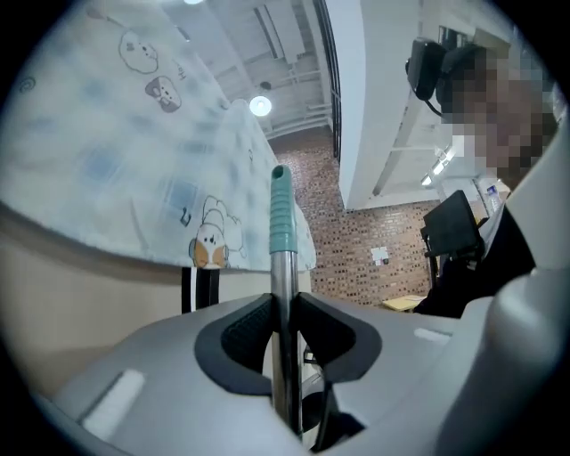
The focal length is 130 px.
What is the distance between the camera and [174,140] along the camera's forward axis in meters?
0.115

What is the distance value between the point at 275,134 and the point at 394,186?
367.2 cm

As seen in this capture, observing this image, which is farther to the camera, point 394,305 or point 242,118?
point 394,305

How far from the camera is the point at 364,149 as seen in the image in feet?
3.804

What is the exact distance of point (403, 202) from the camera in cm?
224.8

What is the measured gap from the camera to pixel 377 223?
229.9cm

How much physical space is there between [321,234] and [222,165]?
8.279 ft

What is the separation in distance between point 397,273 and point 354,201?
1540mm

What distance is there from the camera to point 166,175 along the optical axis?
91mm

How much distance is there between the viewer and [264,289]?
26.6cm

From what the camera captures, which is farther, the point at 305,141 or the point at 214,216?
the point at 305,141

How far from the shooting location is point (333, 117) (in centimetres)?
206.0

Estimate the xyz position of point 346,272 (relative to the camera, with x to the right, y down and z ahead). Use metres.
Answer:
(1.097, 0.816, 2.202)

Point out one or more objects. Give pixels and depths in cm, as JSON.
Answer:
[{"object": "mop", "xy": [283, 266], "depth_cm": 10.5}]

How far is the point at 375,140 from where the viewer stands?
3.384 ft

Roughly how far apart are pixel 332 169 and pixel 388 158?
1489 millimetres

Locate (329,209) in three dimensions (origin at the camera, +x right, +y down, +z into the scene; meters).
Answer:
(0.913, -0.358, 2.650)

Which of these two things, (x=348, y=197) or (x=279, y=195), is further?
(x=348, y=197)
